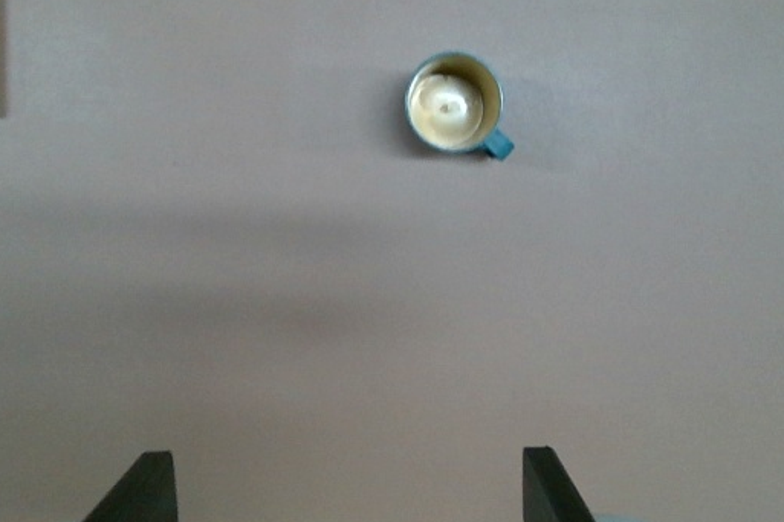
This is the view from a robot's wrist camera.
Prompt: I'm curious how wide the cup located at <453, 93> is.
[A] 0.090 metres [B] 0.193 metres
Response: A

Prompt: How far from the camera would you say the cup located at <453, 93> is?
[A] 0.125 metres [B] 0.575 metres [C] 0.059 metres [D] 0.269 metres
Response: B

